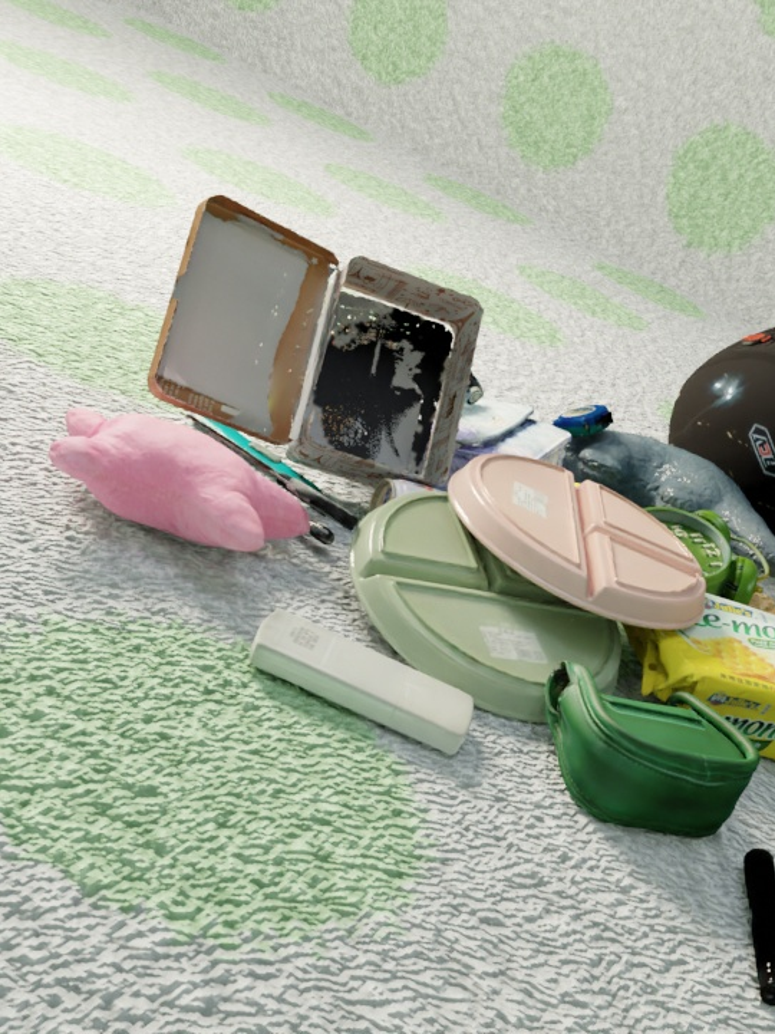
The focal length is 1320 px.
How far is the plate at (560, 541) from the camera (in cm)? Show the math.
Edge pixels: (449, 478), (704, 605)
Actual size ~ 22.9 cm
Size in pixels = sqrt((704 - 449)**2 + (605 - 478)**2) = 285 px
Depth = focal length * actual size / size in pixels = 1320 * 22.9 / 285 = 106.1 cm
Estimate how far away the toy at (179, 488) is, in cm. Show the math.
Edge pixels: (56, 439), (306, 533)
Actual size ~ 19.3 cm
Size in pixels = sqrt((306 - 56)**2 + (533 - 439)**2) = 267 px
Depth = focal length * actual size / size in pixels = 1320 * 19.3 / 267 = 95.4 cm
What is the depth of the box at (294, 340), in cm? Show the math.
Edge pixels: (171, 293), (462, 412)
Actual size ~ 26.3 cm
Size in pixels = sqrt((462 - 171)**2 + (412 - 293)**2) = 314 px
Depth = focal length * actual size / size in pixels = 1320 * 26.3 / 314 = 110.6 cm
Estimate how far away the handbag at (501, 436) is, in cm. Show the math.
Edge pixels: (452, 455), (568, 436)
Actual size ~ 11.4 cm
Size in pixels = sqrt((568 - 452)**2 + (455 - 436)**2) = 118 px
Depth = focal length * actual size / size in pixels = 1320 * 11.4 / 118 = 127.5 cm
